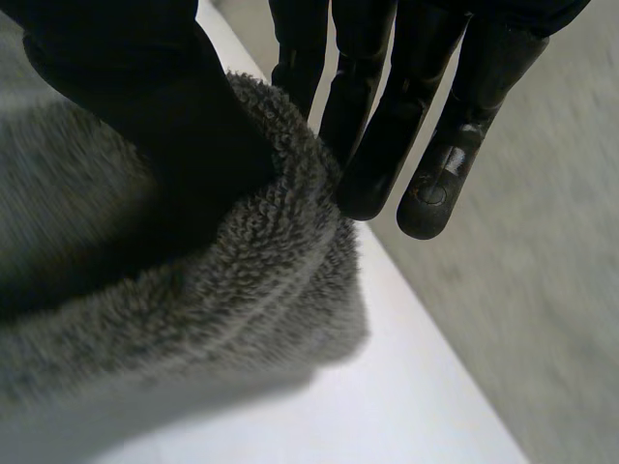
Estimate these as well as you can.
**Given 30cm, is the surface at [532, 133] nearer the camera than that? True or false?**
False

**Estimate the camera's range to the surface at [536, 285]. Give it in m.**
0.574m

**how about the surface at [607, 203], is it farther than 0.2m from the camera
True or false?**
True

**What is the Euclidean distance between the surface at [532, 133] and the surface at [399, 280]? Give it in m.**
0.305m

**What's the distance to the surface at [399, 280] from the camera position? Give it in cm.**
63.7cm

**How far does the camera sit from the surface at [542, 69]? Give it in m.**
0.571m

